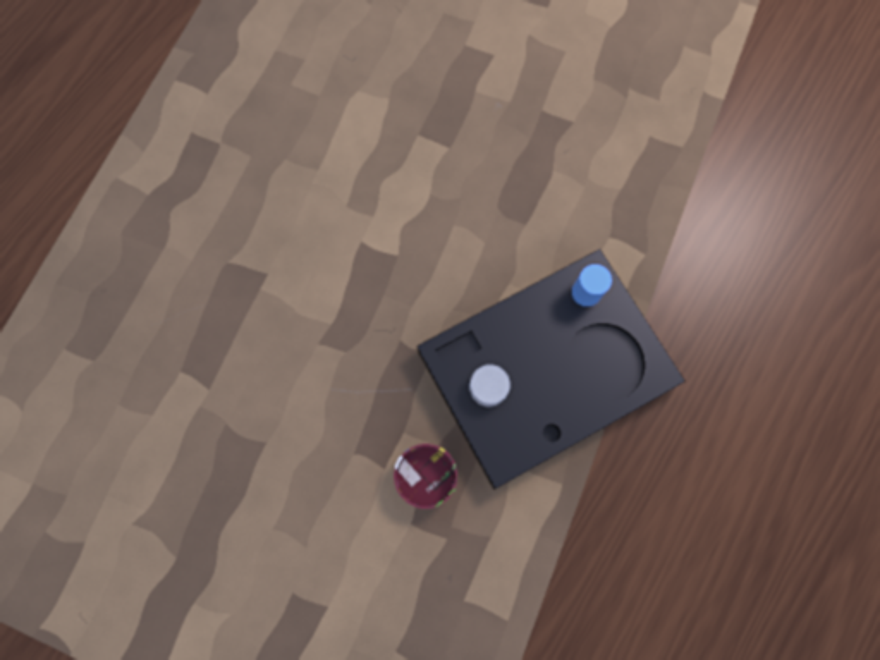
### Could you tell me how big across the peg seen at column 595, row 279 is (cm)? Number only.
1.6

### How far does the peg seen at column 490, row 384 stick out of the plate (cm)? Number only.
1.1

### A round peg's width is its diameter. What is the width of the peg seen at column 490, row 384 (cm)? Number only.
2.0

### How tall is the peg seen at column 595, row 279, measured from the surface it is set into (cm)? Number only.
2.2

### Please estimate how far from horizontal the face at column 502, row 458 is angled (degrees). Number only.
0

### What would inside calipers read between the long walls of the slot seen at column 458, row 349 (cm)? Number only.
1.2

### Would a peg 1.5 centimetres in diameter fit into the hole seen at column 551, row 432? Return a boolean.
False

